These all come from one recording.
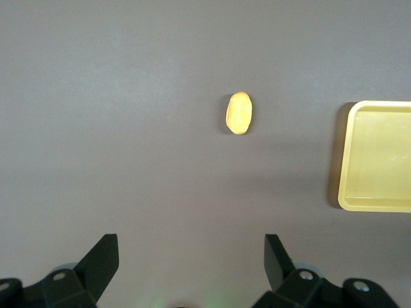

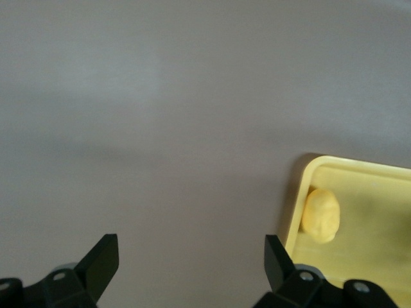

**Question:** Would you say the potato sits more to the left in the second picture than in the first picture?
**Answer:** no

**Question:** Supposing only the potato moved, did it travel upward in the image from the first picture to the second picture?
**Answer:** no

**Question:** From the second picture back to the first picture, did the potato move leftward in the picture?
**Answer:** yes

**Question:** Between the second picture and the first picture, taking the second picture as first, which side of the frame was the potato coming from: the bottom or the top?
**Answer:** the bottom

